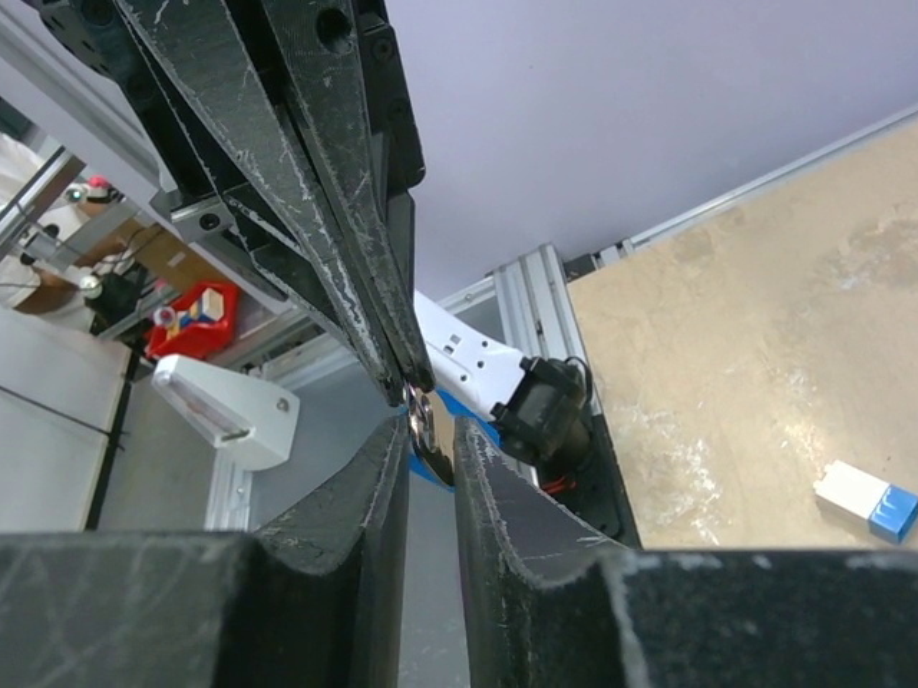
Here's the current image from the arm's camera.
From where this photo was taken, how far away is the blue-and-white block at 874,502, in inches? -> 17.8in.
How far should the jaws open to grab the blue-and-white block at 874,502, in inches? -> 1.4in.
